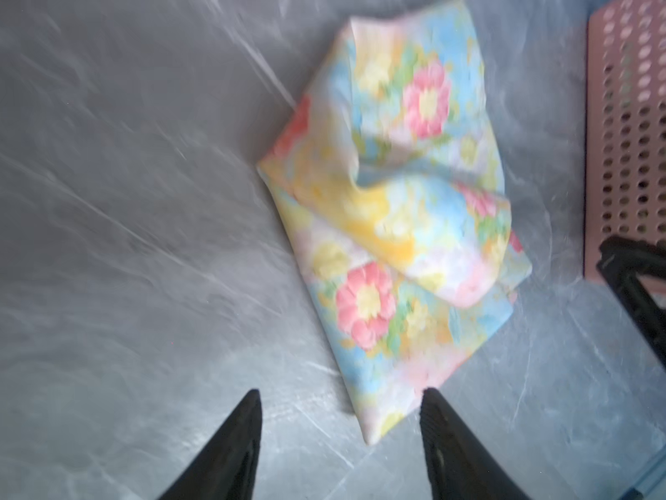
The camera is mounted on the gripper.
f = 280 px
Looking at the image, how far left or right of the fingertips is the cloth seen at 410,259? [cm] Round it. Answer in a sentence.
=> Seen from the wrist camera, the cloth seen at 410,259 is offset from the fingertips by 4 cm right.
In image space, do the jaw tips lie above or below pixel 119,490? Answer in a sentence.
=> The jaw tips appear above pixel 119,490 in the photo.
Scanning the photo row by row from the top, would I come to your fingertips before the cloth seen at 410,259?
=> No.
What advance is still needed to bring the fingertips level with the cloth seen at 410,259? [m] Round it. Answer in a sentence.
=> Along the gripper's pointing direction, the cloth seen at 410,259 lies ahead of the fingertips by 0.08 m.
